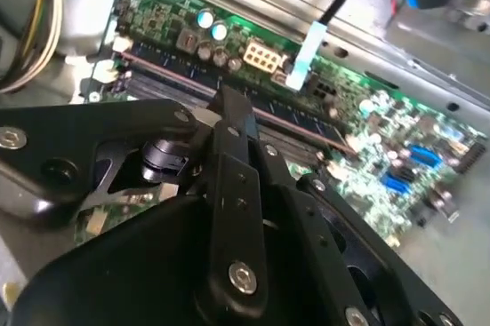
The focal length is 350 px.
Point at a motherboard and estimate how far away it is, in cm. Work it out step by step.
Pixel: (393, 155)
Edge pixels: (108, 23), (451, 193)
Size in the image = sqrt((451 - 108)^2 + (193 - 23)^2) = 383 px
Actual size ≈ 24.1 cm
Depth = focal length * actual size / size in the image = 350 * 24.1 / 383 = 22.0 cm
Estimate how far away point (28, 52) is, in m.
0.201
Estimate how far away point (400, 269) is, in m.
0.090
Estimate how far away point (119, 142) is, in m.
0.089
